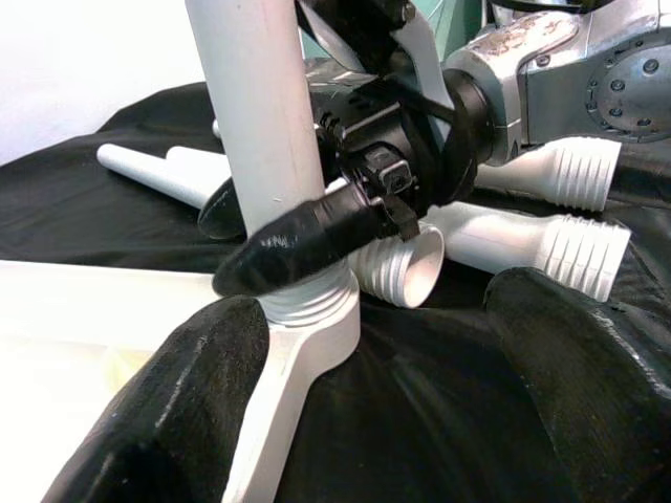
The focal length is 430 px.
Give me the range from the camera to the surface at (x=288, y=300).
Answer: around 0.192 meters
Which one is less deep in the scene, the surface at (x=173, y=265) or the surface at (x=599, y=228)?
Answer: the surface at (x=599, y=228)
Tell me how far into the scene the surface at (x=249, y=316) sits, measured from the camera.
Answer: around 0.095 meters
Of the surface at (x=305, y=222) and the surface at (x=49, y=125), which has the smaller depth?
Answer: the surface at (x=305, y=222)
